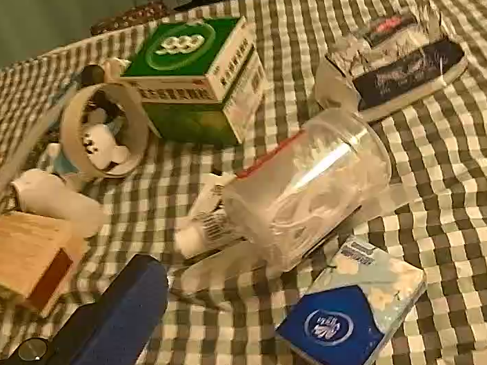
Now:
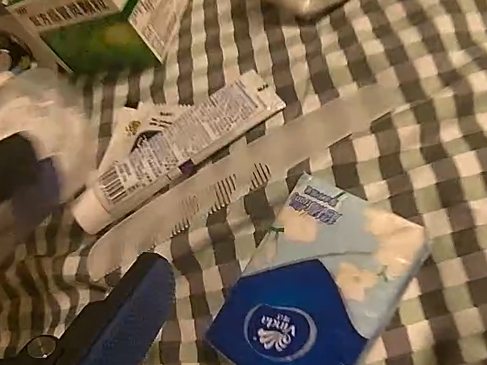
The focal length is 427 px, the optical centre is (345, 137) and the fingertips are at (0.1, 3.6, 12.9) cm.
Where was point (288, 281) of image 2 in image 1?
[337, 298]
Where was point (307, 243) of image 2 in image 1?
[352, 275]
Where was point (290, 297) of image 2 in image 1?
[337, 306]
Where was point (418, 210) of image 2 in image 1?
[421, 265]
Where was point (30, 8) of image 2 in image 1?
[141, 83]
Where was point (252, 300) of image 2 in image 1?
[312, 308]
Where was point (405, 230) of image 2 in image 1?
[413, 271]
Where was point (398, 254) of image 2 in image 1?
[407, 285]
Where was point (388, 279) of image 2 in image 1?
[400, 299]
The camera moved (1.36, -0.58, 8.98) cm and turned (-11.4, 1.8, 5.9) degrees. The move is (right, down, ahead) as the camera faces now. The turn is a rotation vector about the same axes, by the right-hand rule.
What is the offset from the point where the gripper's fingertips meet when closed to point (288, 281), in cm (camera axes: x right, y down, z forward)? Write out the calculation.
Match in image 1: (337, 298)
Lens distortion: too large to triangulate
Depth ≈ 13.0 cm
Right of the camera ≈ -1.8 cm
Down from the camera ≈ 4.6 cm
Offset = (right, down, depth) - fingertips = (-1.8, 4.6, 13.0) - (0.1, 3.6, 12.9) = (-1.9, 1.0, 0.1) cm
If I closed now, would that point be between the fingertips? yes
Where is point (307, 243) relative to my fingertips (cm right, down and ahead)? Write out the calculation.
Match in image 1: (352, 275)
Lens distortion: too large to triangulate
Depth ≈ 13.5 cm
Right of the camera = (x - centre x) * depth / focal length = (307 - 345) * 13.5 / 427 = -1.2 cm
Down from the camera = (y - centre y) * depth / focal length = (243 - 137) * 13.5 / 427 = 3.4 cm
Offset = (right, down, depth) - fingertips = (-1.2, 3.4, 13.5) - (0.1, 3.6, 12.9) = (-1.3, -0.2, 0.6) cm
If I closed now, would that point be between the fingertips? maybe
